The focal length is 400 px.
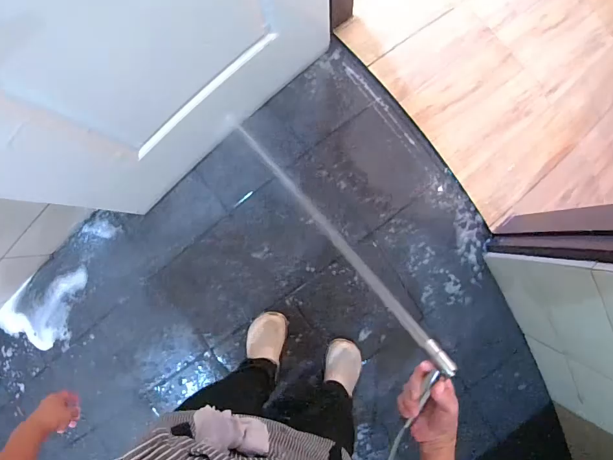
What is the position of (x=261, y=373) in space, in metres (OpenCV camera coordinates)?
(-0.115, 0.394, 1.048)

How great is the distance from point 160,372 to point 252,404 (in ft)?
1.401

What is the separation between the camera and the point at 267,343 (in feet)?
3.797

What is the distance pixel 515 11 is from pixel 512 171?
633mm

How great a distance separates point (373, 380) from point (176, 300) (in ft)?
2.257

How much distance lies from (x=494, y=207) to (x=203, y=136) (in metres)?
0.898

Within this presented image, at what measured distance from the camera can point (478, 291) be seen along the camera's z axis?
46.86 inches

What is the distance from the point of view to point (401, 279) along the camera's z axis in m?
1.210

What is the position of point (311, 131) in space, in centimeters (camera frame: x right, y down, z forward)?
(2.3, -29.7, 118.6)

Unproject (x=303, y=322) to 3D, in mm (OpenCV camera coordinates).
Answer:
(-5, 282, 1203)

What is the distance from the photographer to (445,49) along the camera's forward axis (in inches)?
46.85

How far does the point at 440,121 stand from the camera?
46.41 inches

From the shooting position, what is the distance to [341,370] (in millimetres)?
1121

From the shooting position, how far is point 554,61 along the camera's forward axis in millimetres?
1196

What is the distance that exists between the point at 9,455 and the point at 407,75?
1.333m

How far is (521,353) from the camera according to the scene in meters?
1.153

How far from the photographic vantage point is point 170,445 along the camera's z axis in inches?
8.93

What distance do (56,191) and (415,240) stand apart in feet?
3.252
